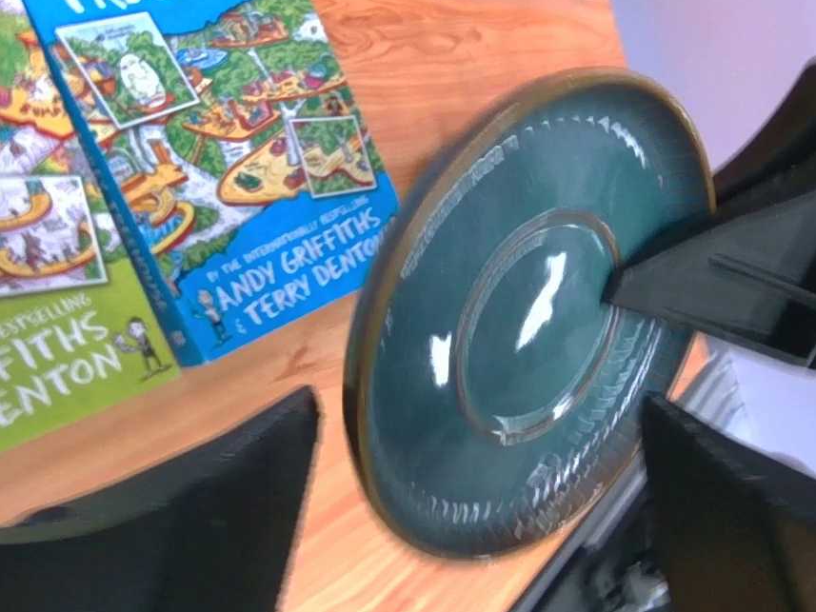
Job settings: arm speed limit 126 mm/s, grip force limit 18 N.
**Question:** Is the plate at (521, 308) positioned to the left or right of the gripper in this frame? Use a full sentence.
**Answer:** To line up with the plate at (521, 308), the gripper must shift right.

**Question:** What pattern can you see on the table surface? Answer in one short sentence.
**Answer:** It has a wood-grain pattern with darker streaks.

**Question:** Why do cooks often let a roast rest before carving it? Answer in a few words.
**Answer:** So it keeps more juices

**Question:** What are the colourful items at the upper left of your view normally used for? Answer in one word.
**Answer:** Reading

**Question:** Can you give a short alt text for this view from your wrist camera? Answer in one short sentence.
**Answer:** A gripper holds a glossy dark green plate with a brown rim above a wooden table with illustrated books.

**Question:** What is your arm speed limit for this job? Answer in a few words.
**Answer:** 126 mm/s

